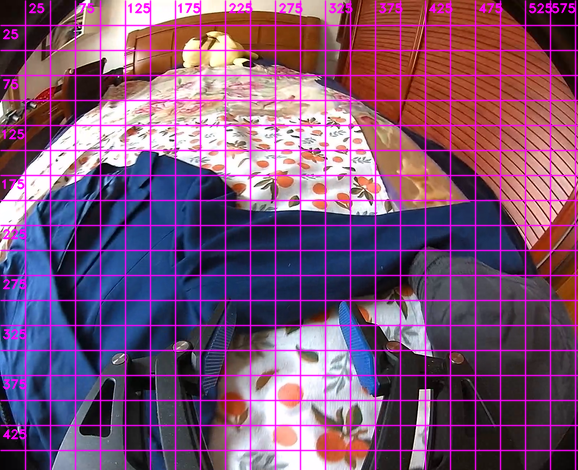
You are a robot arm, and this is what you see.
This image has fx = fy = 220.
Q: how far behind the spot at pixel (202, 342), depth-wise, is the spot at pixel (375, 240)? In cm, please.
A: about 13.6 centimetres
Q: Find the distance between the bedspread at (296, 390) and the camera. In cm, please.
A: about 14.5 centimetres
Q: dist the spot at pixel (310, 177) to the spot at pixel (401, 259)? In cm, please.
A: about 18.4 centimetres
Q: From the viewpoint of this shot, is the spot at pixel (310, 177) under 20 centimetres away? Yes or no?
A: no
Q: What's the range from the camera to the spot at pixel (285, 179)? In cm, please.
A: about 30.0 centimetres
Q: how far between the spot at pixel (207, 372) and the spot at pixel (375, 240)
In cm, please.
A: about 19.2 centimetres
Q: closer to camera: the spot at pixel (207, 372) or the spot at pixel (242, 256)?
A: the spot at pixel (207, 372)
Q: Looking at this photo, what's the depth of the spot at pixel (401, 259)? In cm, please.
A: about 19.0 centimetres
